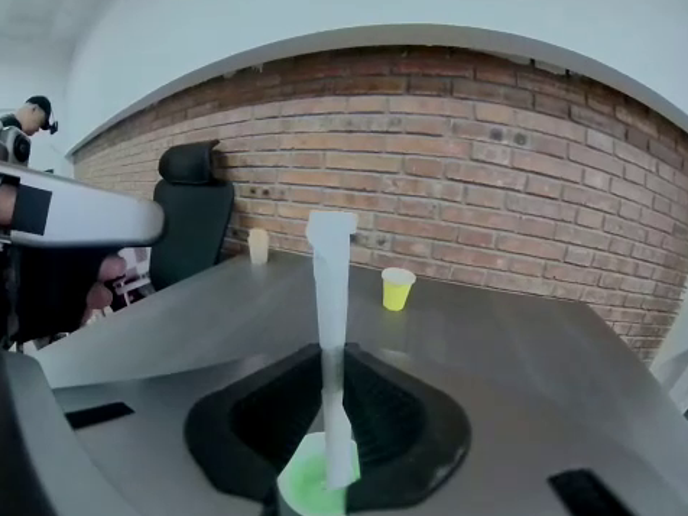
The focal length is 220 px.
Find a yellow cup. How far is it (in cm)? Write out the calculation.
Pixel: (398, 281)
Edges: (398, 269), (398, 310)
Apparent size = 310 − 269 = 41 px
Physical size ≈ 8.7 cm
Distance = focal length × physical size / apparent size = 220 × 8.7 / 41 = 46.7 cm
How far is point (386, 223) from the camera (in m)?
0.615
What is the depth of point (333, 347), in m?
0.101
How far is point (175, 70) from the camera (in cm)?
61.3
